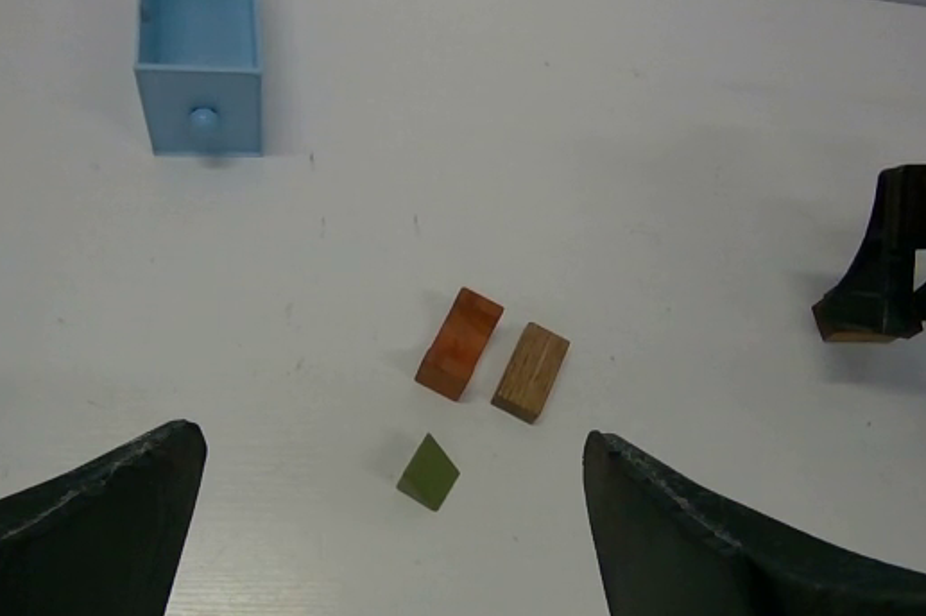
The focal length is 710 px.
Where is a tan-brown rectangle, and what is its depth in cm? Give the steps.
Location: (538, 357)
Endpoints: (508, 363), (553, 383)
Apparent span = √((553 − 508)² + (383 − 363)²) = 49 px
Physical span ≈ 3.0 cm
Depth = focal length × physical span / apparent span = 710 × 3.0 / 49 = 43.5 cm
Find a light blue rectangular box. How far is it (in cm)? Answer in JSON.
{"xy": [199, 45], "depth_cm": 51.3}
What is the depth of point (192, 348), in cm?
41.8
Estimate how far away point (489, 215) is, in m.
0.500
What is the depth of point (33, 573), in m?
0.087
